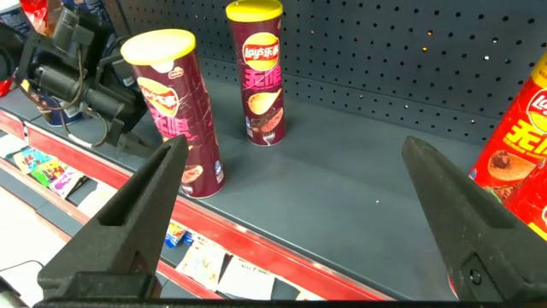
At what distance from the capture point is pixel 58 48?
352 mm

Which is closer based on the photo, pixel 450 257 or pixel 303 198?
pixel 450 257

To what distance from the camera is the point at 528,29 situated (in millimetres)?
338

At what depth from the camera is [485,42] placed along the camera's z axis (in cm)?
36.4

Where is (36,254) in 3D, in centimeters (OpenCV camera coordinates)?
(-111.7, 46.8, 134.1)

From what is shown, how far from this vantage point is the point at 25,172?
99.4 cm

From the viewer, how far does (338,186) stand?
1.290 ft

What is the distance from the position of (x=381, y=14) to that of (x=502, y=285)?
417 millimetres

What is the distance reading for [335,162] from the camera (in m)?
0.430

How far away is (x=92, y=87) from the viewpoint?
0.377 meters

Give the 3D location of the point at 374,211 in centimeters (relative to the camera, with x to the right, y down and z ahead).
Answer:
(13.2, 7.2, 36.1)

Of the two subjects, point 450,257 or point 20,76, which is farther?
point 20,76

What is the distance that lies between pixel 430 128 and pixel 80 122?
64.4cm

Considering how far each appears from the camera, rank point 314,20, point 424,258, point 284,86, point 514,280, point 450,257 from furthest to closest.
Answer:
1. point 284,86
2. point 314,20
3. point 424,258
4. point 450,257
5. point 514,280

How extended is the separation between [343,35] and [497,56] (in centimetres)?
20.7

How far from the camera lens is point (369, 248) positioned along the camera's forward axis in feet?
1.063

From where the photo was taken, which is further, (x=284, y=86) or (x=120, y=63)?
(x=284, y=86)

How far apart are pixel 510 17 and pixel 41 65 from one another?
588mm

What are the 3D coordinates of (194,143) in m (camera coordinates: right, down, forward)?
(-0.086, -0.014, 0.312)

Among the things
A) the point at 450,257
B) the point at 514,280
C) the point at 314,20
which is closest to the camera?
the point at 514,280

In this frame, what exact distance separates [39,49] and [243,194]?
12.59 inches

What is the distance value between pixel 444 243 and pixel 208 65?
1.998 feet

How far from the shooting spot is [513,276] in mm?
67
